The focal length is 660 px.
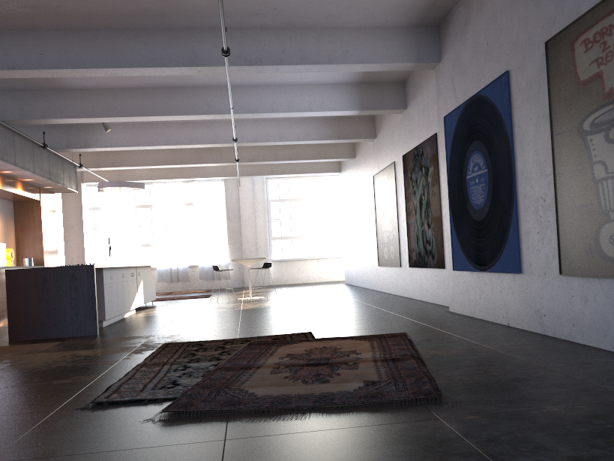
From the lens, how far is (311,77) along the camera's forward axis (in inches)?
454

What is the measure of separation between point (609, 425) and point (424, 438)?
2.89ft

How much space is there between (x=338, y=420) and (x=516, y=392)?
3.75 feet

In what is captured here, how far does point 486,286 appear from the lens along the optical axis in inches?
306

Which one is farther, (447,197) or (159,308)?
(159,308)

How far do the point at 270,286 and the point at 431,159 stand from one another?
12473 mm

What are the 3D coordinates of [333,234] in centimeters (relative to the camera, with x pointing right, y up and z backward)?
(94, -15, -2362)

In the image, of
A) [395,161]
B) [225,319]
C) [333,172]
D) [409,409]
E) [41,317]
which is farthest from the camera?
[333,172]

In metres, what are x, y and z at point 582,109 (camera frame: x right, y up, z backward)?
(2.26, 0.99, -5.34)

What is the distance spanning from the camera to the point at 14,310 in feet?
29.8

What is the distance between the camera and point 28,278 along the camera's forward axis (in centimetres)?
912

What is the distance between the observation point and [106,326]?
34.0ft

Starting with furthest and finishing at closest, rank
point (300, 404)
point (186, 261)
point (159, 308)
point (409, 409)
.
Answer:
point (186, 261) > point (159, 308) > point (300, 404) > point (409, 409)

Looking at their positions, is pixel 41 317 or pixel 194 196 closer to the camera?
pixel 41 317

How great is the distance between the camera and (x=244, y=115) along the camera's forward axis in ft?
39.1

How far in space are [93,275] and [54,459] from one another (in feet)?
20.6

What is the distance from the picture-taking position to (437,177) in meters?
10.3

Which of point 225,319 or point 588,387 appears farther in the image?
point 225,319

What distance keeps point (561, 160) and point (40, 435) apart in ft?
15.0

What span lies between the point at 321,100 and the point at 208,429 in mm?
9111

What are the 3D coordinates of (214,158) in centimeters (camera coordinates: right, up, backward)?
(-241, 188, -1752)

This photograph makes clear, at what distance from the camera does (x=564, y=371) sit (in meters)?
4.41

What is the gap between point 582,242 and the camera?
543 centimetres
